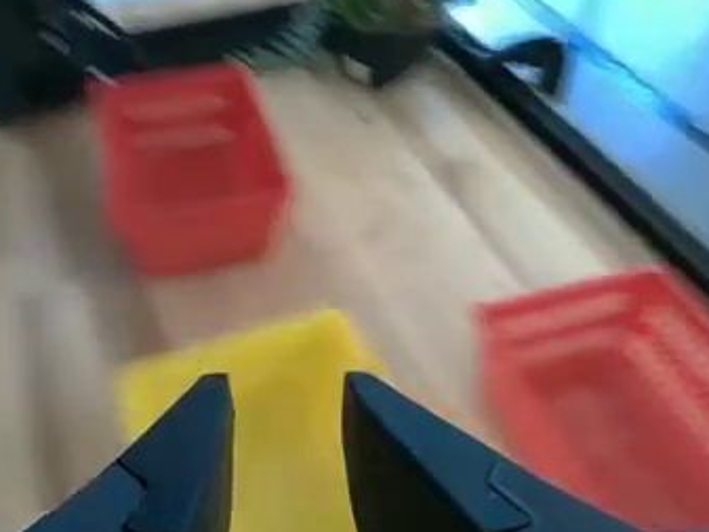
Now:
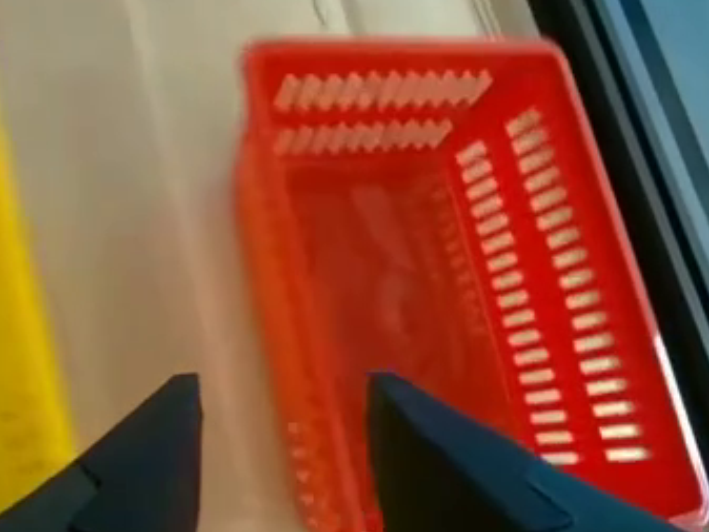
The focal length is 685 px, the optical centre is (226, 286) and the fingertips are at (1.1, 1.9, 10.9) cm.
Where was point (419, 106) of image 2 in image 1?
[587, 319]
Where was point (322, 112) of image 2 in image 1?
[529, 336]
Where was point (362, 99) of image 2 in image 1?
[550, 323]
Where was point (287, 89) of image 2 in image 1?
[503, 327]
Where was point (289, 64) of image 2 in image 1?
[500, 313]
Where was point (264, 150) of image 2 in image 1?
[504, 357]
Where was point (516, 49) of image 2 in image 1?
[631, 273]
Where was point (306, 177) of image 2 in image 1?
[531, 379]
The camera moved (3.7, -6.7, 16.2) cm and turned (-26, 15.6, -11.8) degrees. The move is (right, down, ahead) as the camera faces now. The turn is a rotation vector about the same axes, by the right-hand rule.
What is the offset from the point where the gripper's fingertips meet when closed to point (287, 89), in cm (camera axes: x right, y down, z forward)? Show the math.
In image 1: (503, 327)
Lens distortion: small
Without the rotation = (503, 327) rotated by (26, -15.6, 11.8) degrees = (330, 49)
Disparity in x = 330 - 287 = 43 px
Pixels from centre = 330 - 226 = 104 px
Depth = (focal length * move right - pixels from centre * move ahead) / disparity = (685 * 3.7 - 104 * 16.2) / 43 = (2534.5 - 1684.8) / 43 = 849.7 / 43 = 19.8 cm
Right of the camera = (x - centre x) * depth / focal length = (287 - 226) * 19.8 / 685 = 1.8 cm
Down from the camera = (y - centre y) * depth / focal length = (89 - 286) * 19.8 / 685 = -5.7 cm
From the fingertips = (right, down, depth) - fingertips = (1.8, -5.7, 19.8) - (1.1, 1.9, 10.9) = (0.7, -7.6, 8.9) cm
Is that point where the fingertips would close? no
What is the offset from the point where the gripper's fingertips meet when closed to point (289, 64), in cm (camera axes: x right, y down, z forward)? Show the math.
In image 1: (500, 313)
Lens distortion: small
Without the rotation = (500, 313) rotated by (26, -15.6, 11.8) degrees = (332, 34)
Disparity in x = 332 - 289 = 43 px
Pixels from centre = 332 - 226 = 106 px
Depth = (focal length * move right - pixels from centre * move ahead) / disparity = (685 * 3.7 - 106 * 16.2) / 43 = (2534.5 - 1717.2) / 43 = 817.3 / 43 = 19.0 cm
Right of the camera = (x - centre x) * depth / focal length = (289 - 226) * 19.0 / 685 = 1.7 cm
Down from the camera = (y - centre y) * depth / focal length = (64 - 286) * 19.0 / 685 = -6.2 cm
From the fingertips = (right, down, depth) - fingertips = (1.7, -6.2, 19.0) - (1.1, 1.9, 10.9) = (0.6, -8.1, 8.1) cm
Is that point where the fingertips would close? no
